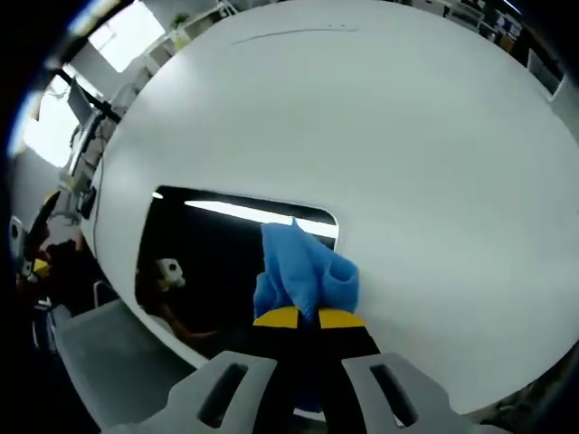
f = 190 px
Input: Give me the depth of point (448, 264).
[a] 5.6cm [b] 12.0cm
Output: b
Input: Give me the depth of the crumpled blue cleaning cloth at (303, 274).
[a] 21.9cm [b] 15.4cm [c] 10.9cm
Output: c
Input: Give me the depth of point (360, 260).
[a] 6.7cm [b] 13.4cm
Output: b
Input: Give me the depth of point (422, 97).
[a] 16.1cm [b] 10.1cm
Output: a
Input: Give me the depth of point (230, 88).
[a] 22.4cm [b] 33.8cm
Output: a
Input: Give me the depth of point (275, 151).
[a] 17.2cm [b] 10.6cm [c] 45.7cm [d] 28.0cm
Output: a
